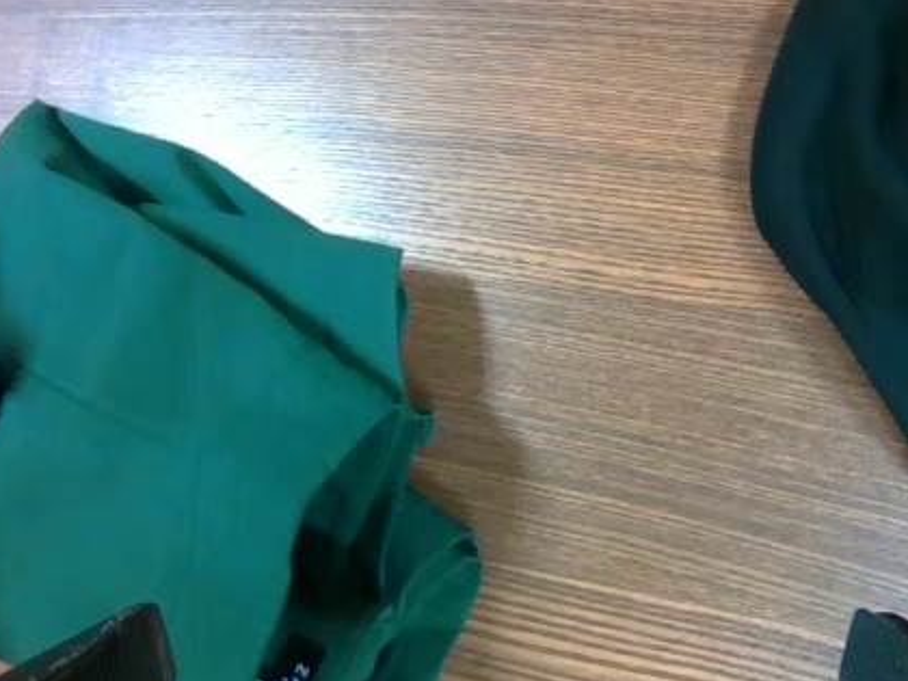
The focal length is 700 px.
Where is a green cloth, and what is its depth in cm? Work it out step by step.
Location: (124, 288)
Endpoints: (7, 391), (477, 585)
Size in pixels = √((477 - 7)² + (585 - 391)²) = 508 px
True size ≈ 19.9 cm
Depth = focal length · true size / size in pixels = 700 · 19.9 / 508 = 27.4 cm
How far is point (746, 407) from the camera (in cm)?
27.2
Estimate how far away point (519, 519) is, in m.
0.29
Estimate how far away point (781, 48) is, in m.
0.27
